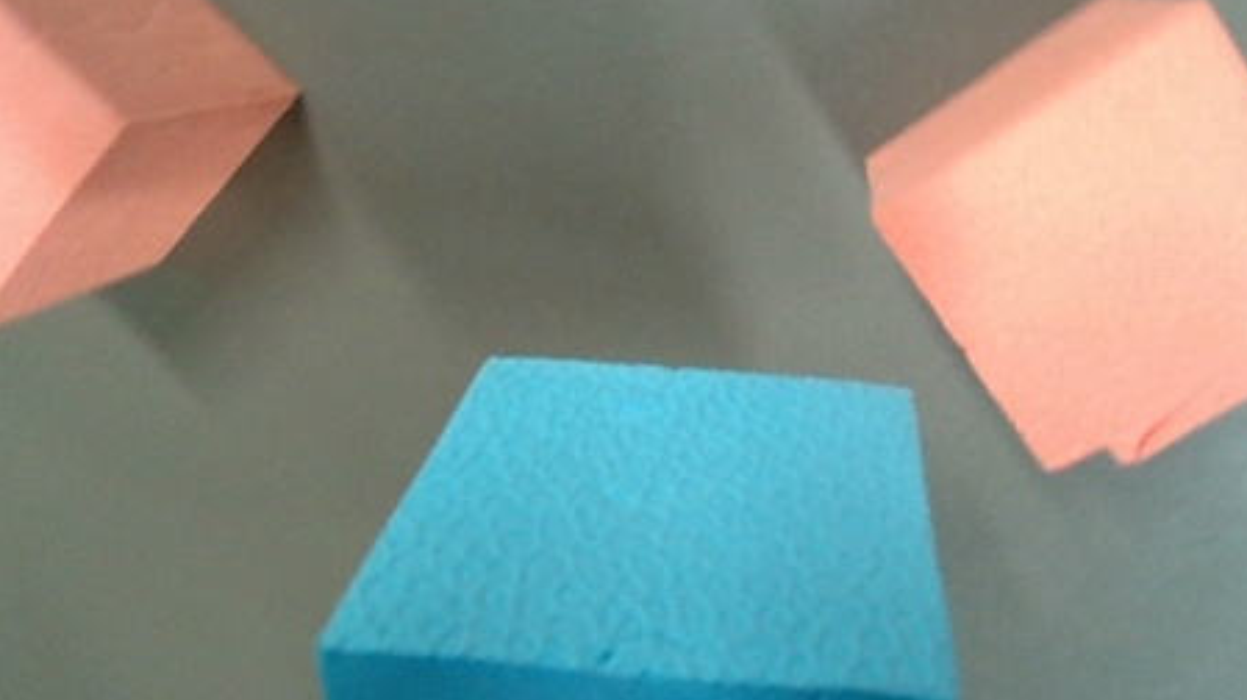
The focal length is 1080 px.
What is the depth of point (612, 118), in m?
0.236
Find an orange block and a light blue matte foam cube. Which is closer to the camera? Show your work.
Orange block: at (1109, 220), depth ≈ 16.8 cm
Light blue matte foam cube: at (640, 679), depth ≈ 9.6 cm
Depths: 9.6 < 16.8
Closer: light blue matte foam cube
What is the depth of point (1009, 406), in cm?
17.9
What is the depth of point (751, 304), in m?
0.244
